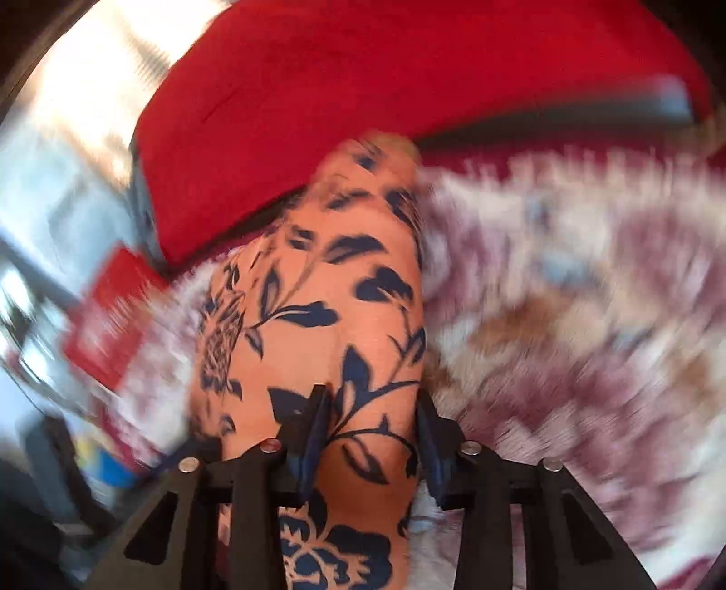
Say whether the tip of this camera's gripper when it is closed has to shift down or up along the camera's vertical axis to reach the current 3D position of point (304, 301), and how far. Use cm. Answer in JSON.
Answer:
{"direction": "up", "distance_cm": 4.1}

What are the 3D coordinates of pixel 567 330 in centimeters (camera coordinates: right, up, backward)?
(11.2, -1.1, -12.4)

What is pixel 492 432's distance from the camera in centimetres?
11.7

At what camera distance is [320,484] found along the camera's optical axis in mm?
89

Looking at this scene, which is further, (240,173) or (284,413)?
(240,173)

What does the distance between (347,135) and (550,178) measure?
0.845 ft

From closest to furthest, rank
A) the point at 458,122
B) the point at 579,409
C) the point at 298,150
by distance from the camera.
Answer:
the point at 579,409 < the point at 458,122 < the point at 298,150

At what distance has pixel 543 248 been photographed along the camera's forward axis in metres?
0.159

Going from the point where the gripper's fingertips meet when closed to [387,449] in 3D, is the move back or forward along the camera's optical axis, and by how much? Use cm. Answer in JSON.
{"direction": "back", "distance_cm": 3.7}

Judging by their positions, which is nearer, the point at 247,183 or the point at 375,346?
the point at 375,346

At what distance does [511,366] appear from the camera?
132mm

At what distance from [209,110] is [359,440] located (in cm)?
57.7

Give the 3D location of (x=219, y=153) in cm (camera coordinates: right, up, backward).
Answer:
(-26.7, 28.8, -39.2)

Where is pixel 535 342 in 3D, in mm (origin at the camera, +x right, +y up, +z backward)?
(92, -17, -131)

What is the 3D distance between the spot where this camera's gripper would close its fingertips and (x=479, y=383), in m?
0.060

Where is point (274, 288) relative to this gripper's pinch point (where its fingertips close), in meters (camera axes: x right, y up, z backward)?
(-0.050, 0.049, -0.012)

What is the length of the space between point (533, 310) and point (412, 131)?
268 mm

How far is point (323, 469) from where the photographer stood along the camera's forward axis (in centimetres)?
9.1

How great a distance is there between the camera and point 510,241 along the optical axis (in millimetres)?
175

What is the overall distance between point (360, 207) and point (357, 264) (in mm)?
38

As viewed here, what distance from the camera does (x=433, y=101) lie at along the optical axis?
258 millimetres

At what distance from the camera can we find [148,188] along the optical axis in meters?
0.497

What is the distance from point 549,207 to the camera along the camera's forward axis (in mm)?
174

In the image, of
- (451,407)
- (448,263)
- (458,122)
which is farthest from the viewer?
(458,122)

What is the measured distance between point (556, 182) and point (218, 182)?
0.519m
